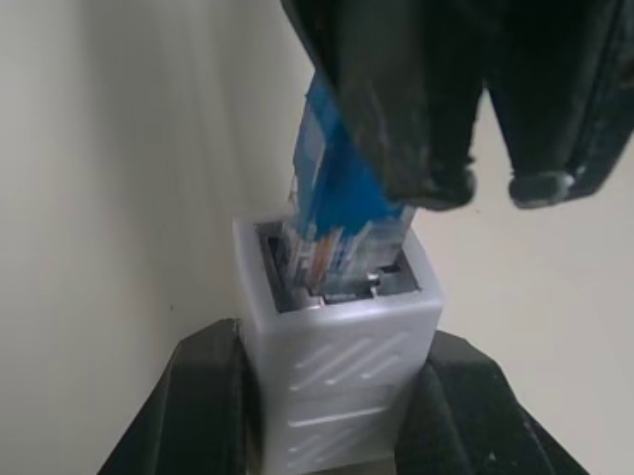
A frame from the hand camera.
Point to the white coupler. (341, 351)
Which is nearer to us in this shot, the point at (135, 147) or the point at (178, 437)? The point at (178, 437)
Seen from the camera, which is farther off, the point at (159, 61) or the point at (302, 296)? The point at (159, 61)
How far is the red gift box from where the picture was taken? Red gift box not found
